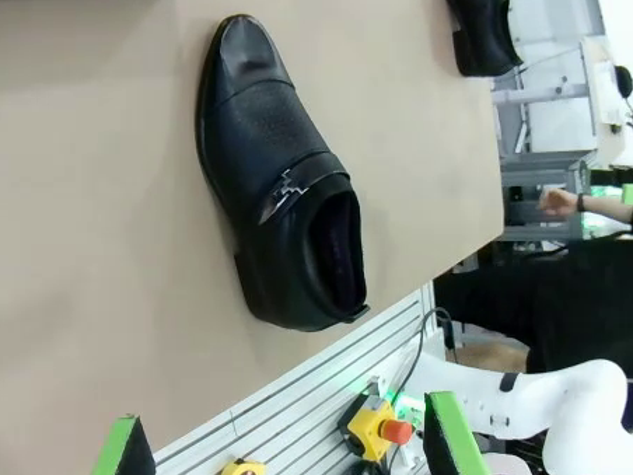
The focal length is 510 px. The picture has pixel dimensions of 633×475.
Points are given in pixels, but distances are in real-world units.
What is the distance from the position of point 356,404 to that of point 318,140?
53.9cm

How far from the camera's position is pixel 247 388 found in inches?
17.62

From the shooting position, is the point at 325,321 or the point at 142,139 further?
the point at 325,321

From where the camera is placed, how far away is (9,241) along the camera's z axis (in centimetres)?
28.7

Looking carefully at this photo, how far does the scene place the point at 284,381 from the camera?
26.99 inches

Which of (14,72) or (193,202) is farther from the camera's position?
(193,202)

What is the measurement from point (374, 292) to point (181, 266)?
0.28 m

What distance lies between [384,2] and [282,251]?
41.6cm

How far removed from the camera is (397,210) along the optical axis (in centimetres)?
63.8

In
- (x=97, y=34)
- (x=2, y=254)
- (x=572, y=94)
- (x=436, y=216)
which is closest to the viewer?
(x=2, y=254)

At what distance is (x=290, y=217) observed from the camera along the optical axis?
0.38 meters

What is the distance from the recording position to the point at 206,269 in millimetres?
413

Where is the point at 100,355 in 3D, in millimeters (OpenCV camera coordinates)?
(-156, 84, 337)

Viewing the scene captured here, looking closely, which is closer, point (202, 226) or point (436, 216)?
point (202, 226)

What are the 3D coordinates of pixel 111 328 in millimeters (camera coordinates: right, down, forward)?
(-149, 65, 345)

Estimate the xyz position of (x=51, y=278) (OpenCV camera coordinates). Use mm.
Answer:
(-178, 25, 310)

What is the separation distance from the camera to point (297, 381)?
0.70m

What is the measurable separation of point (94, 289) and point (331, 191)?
7.43 inches

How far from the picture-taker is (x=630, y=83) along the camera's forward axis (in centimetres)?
227.8

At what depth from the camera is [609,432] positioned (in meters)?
0.67

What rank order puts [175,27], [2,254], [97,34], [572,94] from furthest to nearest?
[572,94] → [175,27] → [97,34] → [2,254]

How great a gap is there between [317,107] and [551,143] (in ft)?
11.65

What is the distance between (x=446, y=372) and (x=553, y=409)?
20.8cm
